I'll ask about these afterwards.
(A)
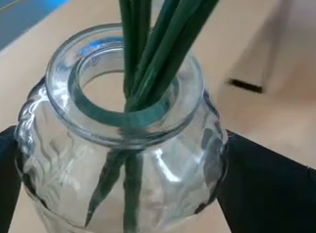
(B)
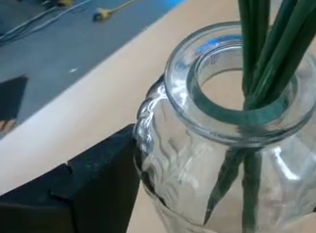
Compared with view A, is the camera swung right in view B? no
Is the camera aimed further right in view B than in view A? no
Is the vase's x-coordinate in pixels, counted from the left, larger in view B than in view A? yes
